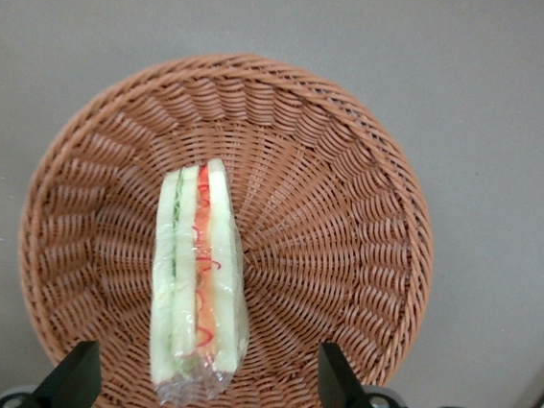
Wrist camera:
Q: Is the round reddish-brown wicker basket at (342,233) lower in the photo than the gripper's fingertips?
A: No.
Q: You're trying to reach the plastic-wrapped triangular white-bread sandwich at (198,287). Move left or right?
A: That's left.
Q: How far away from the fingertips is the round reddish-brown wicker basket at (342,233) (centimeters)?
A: It measures 17.0 centimeters.
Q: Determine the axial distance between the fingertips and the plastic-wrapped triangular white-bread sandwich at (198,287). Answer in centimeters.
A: 5.5 centimeters in the pointing direction.
